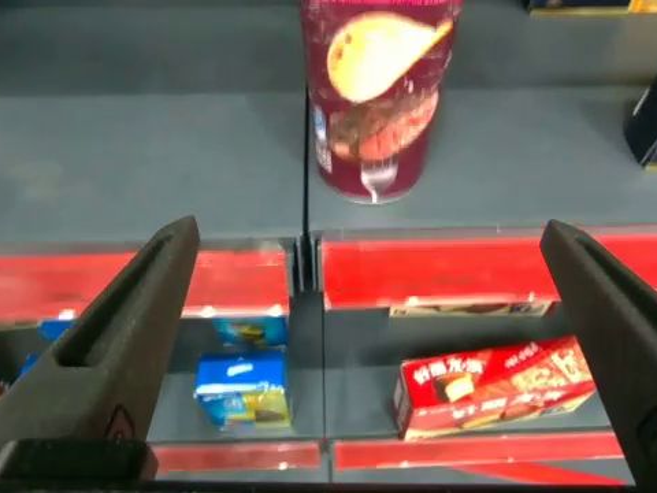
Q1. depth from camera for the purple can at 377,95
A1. Approximately 20.1 centimeters

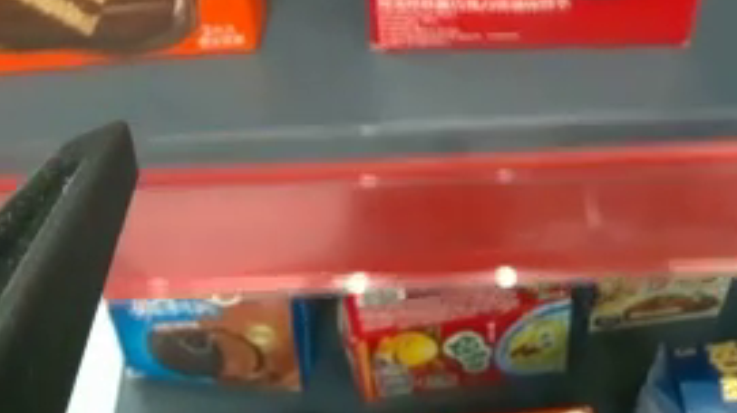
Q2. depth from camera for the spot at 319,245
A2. Approximately 24.3 centimeters

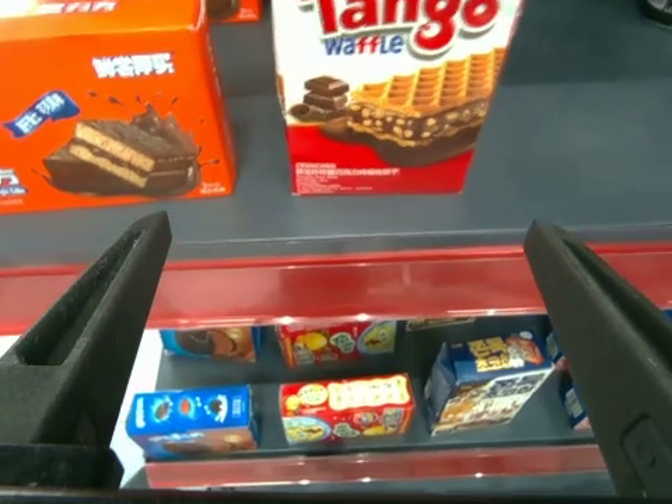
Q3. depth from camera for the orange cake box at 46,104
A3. Approximately 19.1 centimeters

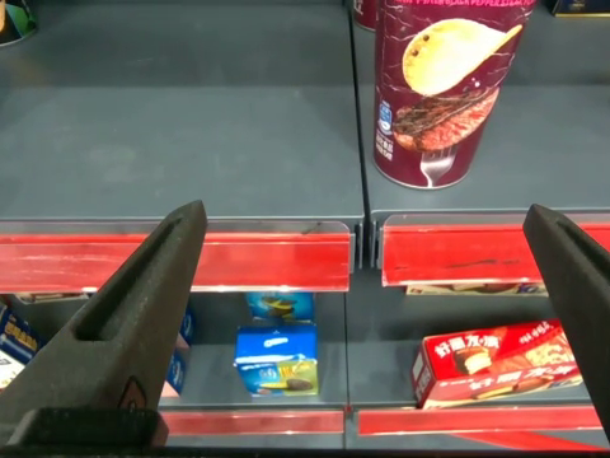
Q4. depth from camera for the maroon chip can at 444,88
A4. Approximately 19.7 centimeters

